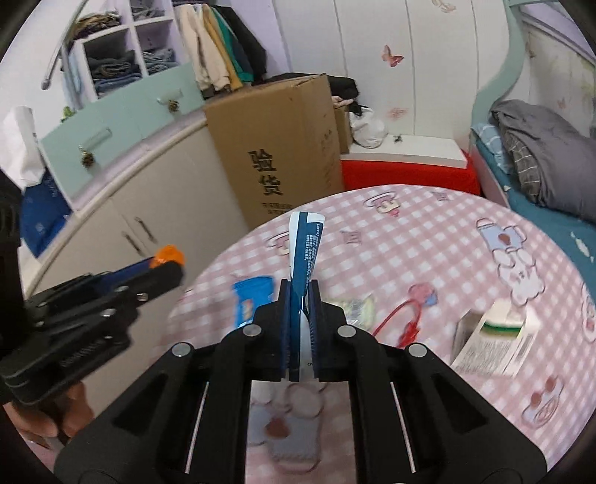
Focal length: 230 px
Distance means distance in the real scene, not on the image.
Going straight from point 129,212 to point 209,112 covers 49.1 cm.
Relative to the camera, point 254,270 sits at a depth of 26.6 cm.
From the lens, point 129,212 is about 60.5 cm away.
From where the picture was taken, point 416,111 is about 109.6 cm away.
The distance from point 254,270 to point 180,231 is 70.2 cm.
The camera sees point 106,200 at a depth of 51.8 cm.
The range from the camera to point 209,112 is 78.2 cm.
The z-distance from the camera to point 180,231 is 82.8 cm.
